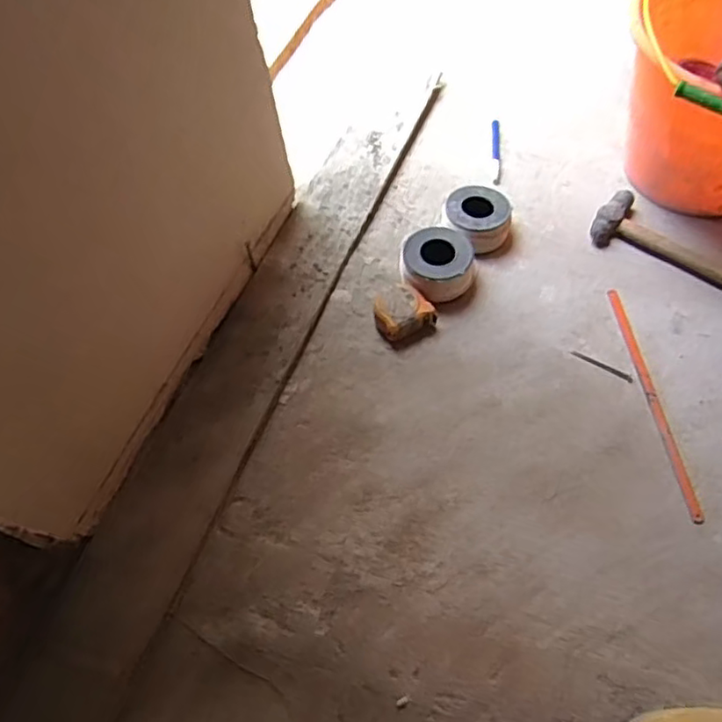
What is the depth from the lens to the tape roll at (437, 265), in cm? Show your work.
Opposite edges: (438, 226), (438, 305)
Real span across the view: about 9.9 cm
Span in the image = 305 - 226 = 79 px
Focal length: about 630 px
Distance from the camera = focal length * real span / span in the image = 630 * 9.9 / 79 = 78.9 cm
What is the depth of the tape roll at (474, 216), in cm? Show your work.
Opposite edges: (478, 185), (478, 255)
Real span across the view: about 9.1 cm
Span in the image = 255 - 185 = 70 px
Distance from the camera = focal length * real span / span in the image = 630 * 9.1 / 70 = 81.9 cm
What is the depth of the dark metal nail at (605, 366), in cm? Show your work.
Opposite edges: (570, 351), (632, 381)
Real span across the view: about 8.2 cm
Span in the image = sqrt((632 - 570)^2 + (381 - 351)^2) = 69 px
Distance from the camera = focal length * real span / span in the image = 630 * 8.2 / 69 = 74.9 cm
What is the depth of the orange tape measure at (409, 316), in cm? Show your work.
Opposite edges: (376, 330), (430, 301)
Real span across the view: about 7.3 cm
Span in the image = sqrt((430 - 376)^2 + (330 - 301)^2) = 61 px
Distance from the camera = focal length * real span / span in the image = 630 * 7.3 / 61 = 75.4 cm
